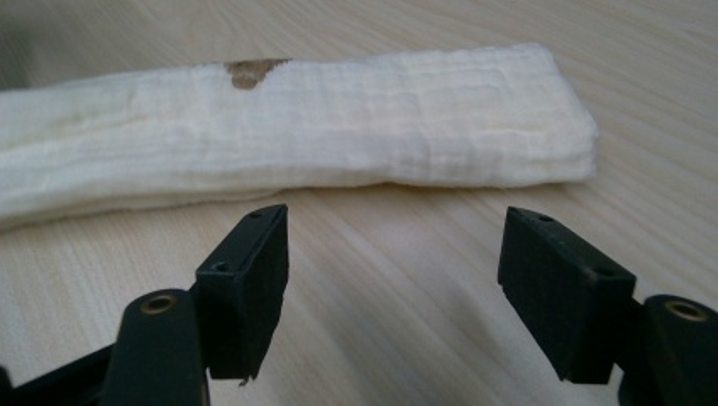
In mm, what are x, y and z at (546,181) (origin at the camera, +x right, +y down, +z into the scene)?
(73, -9, 142)

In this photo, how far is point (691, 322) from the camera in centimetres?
6.1

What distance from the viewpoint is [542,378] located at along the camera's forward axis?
0.110m

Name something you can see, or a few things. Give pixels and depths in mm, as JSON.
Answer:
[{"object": "cloth", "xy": [339, 126], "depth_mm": 144}]

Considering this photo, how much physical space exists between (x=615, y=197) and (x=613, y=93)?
0.058m

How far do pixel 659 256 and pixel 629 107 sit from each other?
73mm

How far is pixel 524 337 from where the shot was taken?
0.382 feet

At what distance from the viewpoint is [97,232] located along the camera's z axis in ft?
0.471

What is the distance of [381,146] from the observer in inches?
5.55

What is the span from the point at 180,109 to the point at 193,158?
2.4cm

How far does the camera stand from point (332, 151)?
0.142m

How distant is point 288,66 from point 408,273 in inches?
4.00

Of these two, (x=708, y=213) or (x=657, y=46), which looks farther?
(x=657, y=46)

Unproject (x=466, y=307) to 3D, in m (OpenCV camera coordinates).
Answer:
(0.036, 0.034, 0.122)

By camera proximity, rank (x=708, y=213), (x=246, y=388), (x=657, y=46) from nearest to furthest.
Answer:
1. (x=246, y=388)
2. (x=708, y=213)
3. (x=657, y=46)

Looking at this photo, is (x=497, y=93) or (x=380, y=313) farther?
(x=497, y=93)

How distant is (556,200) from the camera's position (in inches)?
5.54

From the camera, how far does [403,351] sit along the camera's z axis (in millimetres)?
116
